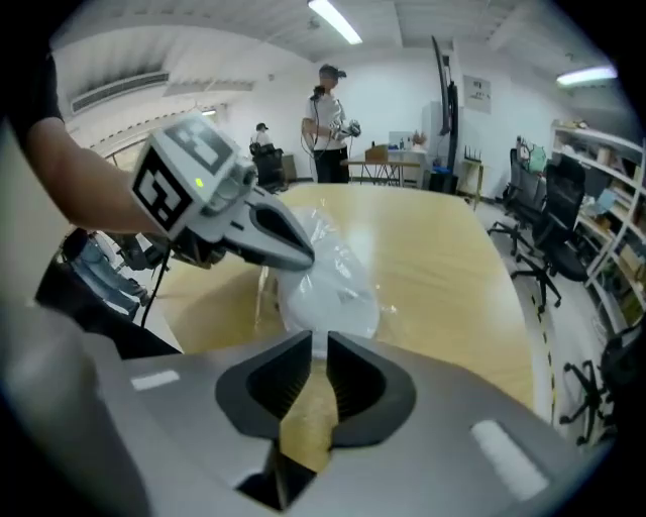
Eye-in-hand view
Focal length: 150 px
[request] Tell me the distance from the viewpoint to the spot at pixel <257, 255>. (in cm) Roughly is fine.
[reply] 14
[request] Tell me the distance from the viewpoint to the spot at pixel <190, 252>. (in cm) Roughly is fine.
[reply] 11
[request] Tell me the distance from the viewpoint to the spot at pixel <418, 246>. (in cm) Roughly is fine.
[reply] 22
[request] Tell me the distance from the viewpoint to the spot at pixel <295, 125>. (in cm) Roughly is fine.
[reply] 284
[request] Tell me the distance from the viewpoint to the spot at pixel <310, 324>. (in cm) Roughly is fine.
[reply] 14
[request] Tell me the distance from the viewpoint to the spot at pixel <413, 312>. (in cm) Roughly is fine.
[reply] 14
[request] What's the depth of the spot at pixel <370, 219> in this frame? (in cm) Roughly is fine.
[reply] 31
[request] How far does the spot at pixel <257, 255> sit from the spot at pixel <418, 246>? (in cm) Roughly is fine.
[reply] 23
